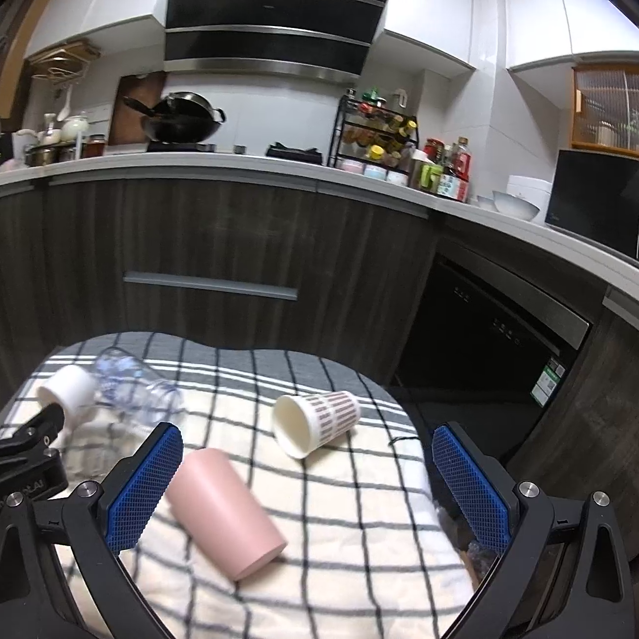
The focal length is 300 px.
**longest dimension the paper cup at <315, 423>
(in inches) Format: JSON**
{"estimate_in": 4.1}

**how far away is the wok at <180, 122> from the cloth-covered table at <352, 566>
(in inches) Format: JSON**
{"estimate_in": 48.1}

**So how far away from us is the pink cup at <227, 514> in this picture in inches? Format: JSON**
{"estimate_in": 8.0}

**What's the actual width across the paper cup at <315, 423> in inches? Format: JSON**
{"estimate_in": 2.5}

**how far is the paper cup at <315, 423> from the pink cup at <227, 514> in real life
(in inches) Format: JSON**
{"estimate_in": 5.5}

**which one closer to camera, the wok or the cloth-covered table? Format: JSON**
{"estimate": "cloth-covered table"}

